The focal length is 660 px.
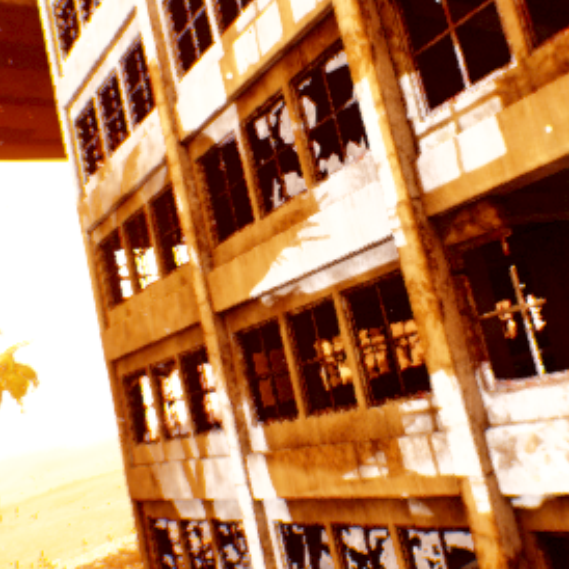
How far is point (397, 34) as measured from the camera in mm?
7396

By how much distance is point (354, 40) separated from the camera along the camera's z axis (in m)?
7.55

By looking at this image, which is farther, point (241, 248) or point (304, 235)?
point (241, 248)

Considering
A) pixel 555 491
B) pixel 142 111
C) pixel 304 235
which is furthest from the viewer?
pixel 142 111

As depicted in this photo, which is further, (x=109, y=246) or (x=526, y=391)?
(x=109, y=246)

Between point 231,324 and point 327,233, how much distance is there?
124 inches

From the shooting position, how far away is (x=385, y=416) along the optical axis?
828 centimetres

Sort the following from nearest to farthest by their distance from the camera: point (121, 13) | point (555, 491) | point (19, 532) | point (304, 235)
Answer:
point (555, 491)
point (304, 235)
point (121, 13)
point (19, 532)

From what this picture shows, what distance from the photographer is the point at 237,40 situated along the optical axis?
32.3 feet

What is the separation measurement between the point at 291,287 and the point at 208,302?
212 cm

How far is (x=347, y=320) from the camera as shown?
874 centimetres

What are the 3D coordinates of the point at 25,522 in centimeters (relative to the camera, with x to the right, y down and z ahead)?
(-1609, 1499, 4549)

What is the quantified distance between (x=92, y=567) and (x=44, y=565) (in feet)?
5.08

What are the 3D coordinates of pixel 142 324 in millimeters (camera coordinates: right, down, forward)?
(-2741, 769, 13716)

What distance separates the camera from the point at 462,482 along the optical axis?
696 centimetres

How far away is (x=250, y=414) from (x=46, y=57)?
58.0ft

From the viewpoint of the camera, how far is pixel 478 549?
6.87m

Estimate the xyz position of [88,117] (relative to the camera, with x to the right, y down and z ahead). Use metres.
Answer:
(-4.60, -4.04, 16.41)

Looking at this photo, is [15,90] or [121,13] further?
[15,90]

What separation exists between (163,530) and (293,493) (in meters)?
6.24

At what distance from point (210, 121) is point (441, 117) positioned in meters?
4.95

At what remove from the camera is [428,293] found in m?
7.04

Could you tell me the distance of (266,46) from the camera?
926 cm
